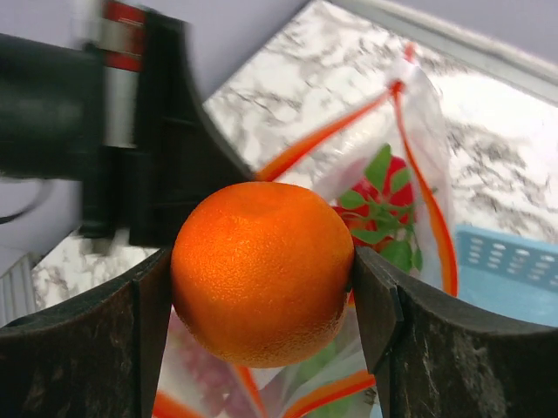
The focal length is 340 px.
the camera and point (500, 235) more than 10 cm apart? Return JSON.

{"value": true}

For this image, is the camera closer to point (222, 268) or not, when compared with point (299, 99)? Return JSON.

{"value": true}

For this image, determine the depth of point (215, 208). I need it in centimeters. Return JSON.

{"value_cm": 12.8}

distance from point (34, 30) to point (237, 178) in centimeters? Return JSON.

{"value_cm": 45.4}

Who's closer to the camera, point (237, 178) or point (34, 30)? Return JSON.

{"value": "point (237, 178)"}

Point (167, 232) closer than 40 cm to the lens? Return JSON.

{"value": true}

